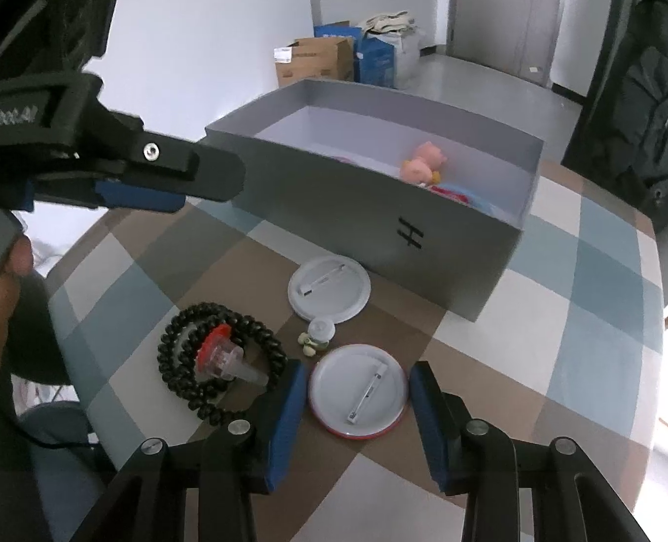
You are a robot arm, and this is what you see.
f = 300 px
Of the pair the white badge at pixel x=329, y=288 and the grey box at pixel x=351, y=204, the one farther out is the white badge.
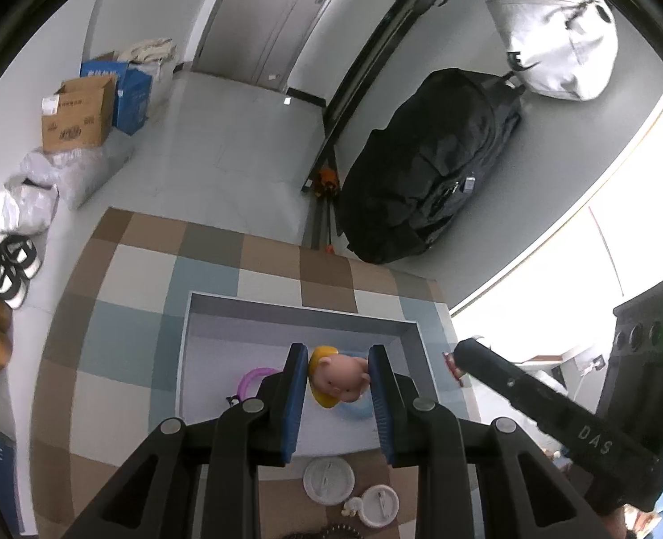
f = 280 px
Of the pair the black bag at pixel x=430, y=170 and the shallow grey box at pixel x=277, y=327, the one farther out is the black bag.
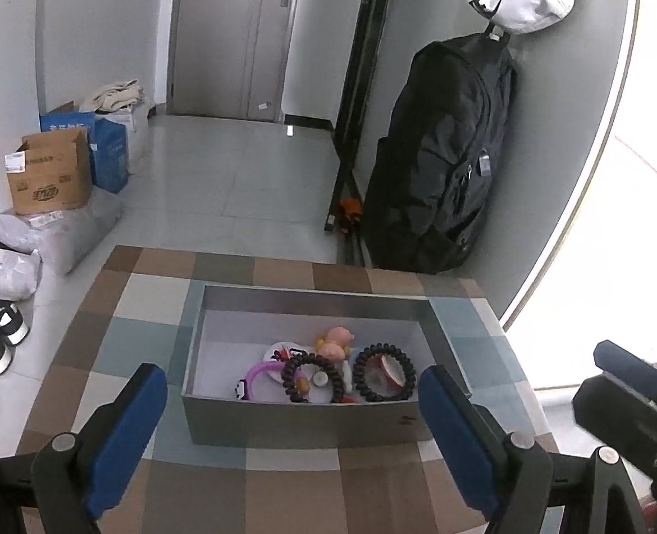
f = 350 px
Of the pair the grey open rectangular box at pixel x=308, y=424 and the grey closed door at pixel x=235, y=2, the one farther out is the grey closed door.
